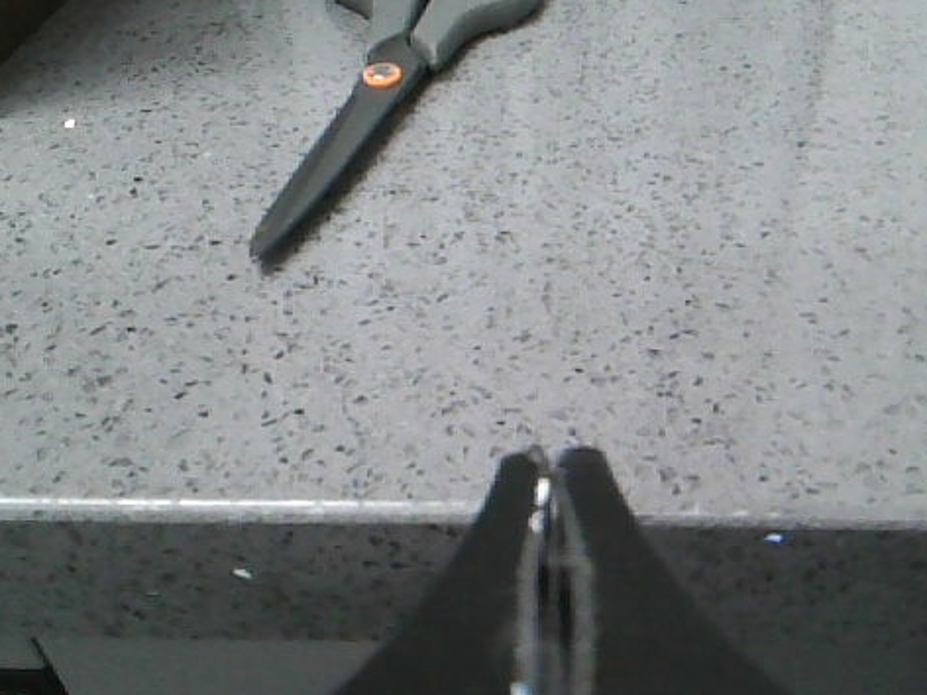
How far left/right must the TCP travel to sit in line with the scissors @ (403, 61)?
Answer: The TCP must translate sideways to align with the scissors @ (403, 61), by 41 millimetres left.
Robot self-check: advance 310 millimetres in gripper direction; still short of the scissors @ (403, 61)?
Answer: Nope
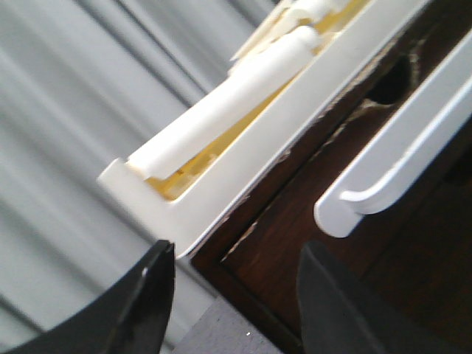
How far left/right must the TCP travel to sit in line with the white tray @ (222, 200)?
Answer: The TCP must translate sideways to align with the white tray @ (222, 200), by 7 millimetres left.
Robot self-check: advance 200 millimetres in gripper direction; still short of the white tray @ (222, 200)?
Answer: Nope
